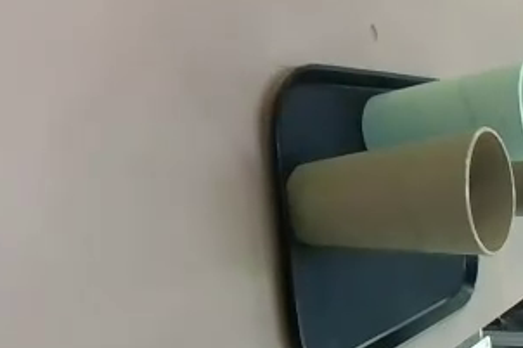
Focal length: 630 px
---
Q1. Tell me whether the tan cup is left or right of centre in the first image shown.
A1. Right.

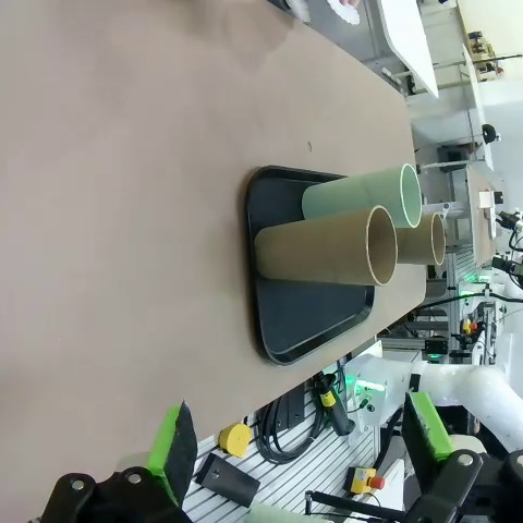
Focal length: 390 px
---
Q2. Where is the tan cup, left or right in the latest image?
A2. Right.

